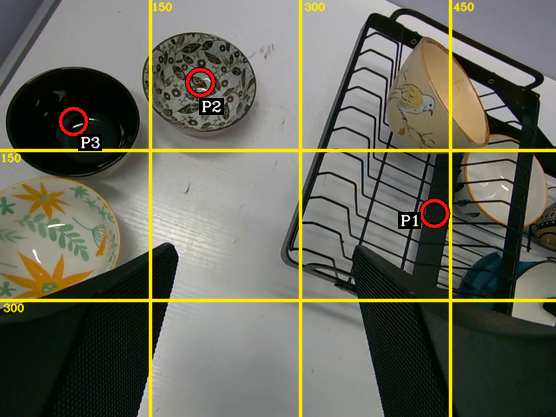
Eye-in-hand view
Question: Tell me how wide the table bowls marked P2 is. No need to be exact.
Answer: The table bowls marked P2 has a width of 117 mm.

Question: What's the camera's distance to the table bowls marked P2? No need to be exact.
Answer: The table bowls marked P2 has a depth from the camera of 403 mm.

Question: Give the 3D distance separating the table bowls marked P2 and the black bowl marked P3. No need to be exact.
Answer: The table bowls marked P2 and the black bowl marked P3 sit about 144 mm from each other.

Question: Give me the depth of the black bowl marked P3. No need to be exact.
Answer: The distance from the camera to the black bowl marked P3 comes out to 353 mm.

